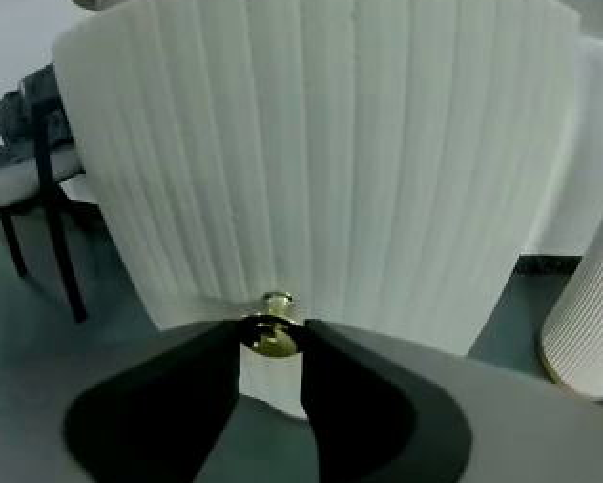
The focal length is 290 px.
Find a small brass knob and give the pixel. -> (270, 321)
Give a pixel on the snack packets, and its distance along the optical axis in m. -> I'd need a view that shows the snack packets, and this one doesn't.
